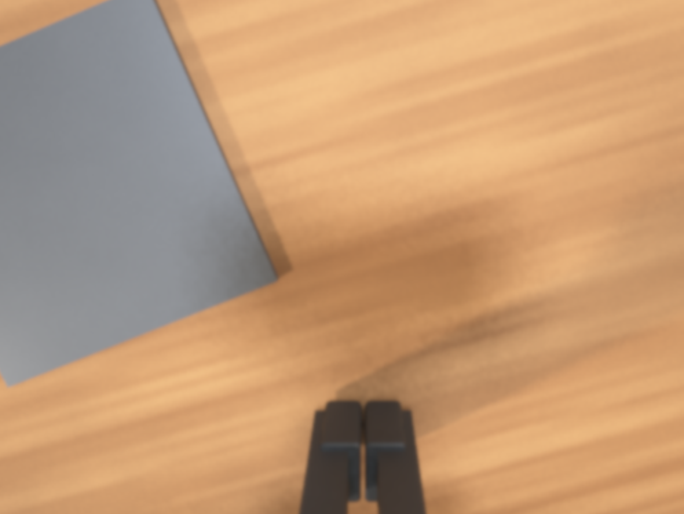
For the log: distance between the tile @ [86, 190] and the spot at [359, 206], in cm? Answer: Best guess: 5.6 centimeters.
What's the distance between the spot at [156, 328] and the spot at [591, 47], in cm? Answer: Roughly 10.7 centimeters in a straight line.
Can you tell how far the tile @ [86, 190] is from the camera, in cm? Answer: Close to 12.6 centimeters.
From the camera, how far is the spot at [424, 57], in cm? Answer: Depth: 12.0 centimeters.
